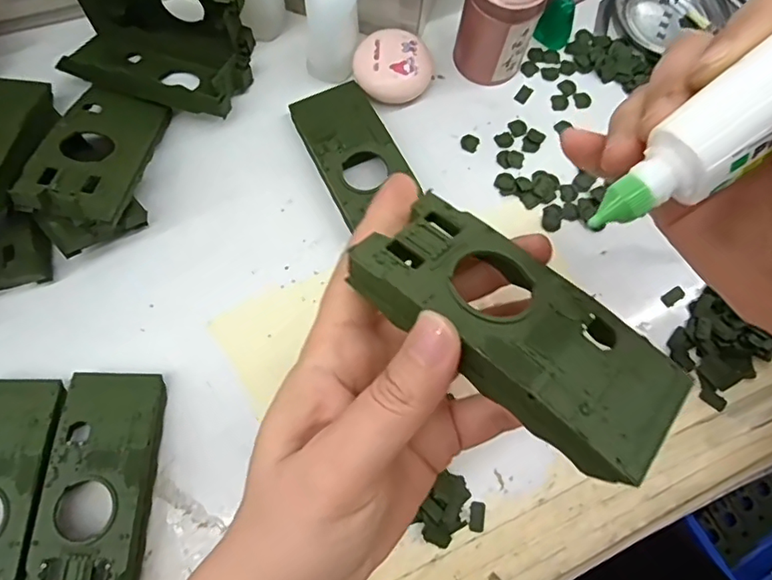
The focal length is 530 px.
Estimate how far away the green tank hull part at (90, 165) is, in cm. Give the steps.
Opposite edges: (121, 94), (63, 217)
Actual size ≈ 7.4 cm
Apparent size = √((121 - 63)² + (217 - 94)²) = 136 px
Distance = focal length · actual size / apparent size = 530 · 7.4 / 136 = 28.8 cm
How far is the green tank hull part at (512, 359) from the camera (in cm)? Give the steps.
Opposite edges: (370, 234), (654, 456)
Actual size ≈ 11.4 cm
Apparent size = √((654 - 370)² + (456 - 234)²) = 360 px
Distance = focal length · actual size / apparent size = 530 · 11.4 / 360 = 16.8 cm
